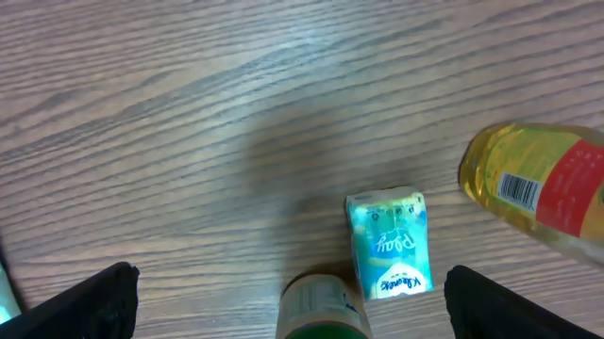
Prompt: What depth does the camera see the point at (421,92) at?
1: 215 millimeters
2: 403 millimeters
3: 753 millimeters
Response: 1

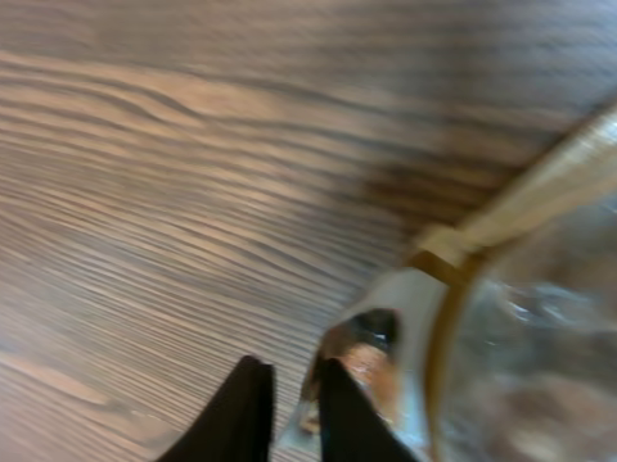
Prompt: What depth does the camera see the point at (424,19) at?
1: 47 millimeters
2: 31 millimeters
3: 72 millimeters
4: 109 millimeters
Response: 4

